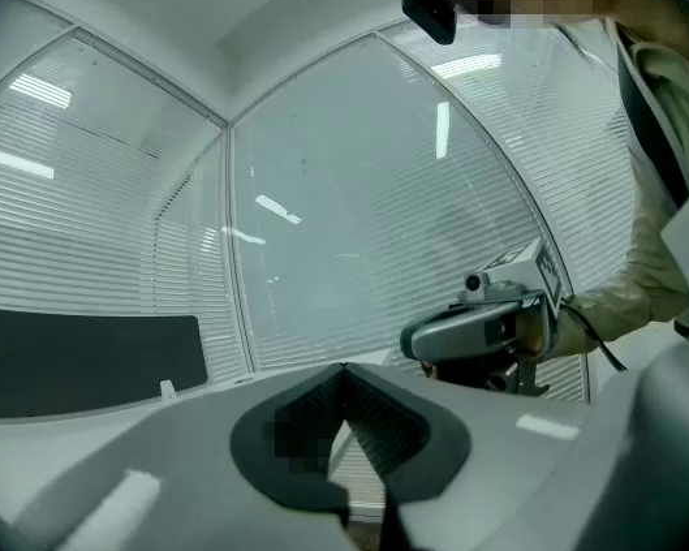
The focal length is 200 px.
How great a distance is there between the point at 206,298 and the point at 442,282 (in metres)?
0.923

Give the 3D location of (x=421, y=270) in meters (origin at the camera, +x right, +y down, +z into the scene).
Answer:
(0.235, -0.016, 0.575)

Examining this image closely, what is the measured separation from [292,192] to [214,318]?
0.642 m

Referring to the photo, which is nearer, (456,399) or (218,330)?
(456,399)

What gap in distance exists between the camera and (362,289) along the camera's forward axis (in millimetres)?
642

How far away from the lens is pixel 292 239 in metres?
0.771

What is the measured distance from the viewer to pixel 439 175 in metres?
0.575

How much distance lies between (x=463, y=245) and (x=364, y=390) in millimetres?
575

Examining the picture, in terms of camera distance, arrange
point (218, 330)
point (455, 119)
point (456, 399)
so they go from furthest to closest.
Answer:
point (218, 330) > point (455, 119) > point (456, 399)

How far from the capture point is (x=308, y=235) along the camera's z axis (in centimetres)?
74.4

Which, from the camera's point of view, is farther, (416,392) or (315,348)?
(315,348)

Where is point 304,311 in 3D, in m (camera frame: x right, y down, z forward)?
(-0.150, 0.136, 0.717)

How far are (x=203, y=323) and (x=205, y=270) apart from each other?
0.825 feet

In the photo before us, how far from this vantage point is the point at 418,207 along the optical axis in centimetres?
59.5

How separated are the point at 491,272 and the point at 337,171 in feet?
2.319

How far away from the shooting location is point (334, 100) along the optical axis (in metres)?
0.788

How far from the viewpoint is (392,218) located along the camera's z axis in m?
0.626

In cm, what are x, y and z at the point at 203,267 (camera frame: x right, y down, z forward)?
(-64.9, -3.4, 80.1)

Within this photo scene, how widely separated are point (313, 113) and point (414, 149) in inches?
23.22

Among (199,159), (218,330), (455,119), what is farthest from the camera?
(199,159)

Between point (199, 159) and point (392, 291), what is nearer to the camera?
point (392, 291)

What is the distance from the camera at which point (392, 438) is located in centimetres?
7.6

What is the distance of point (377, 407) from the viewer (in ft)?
0.279
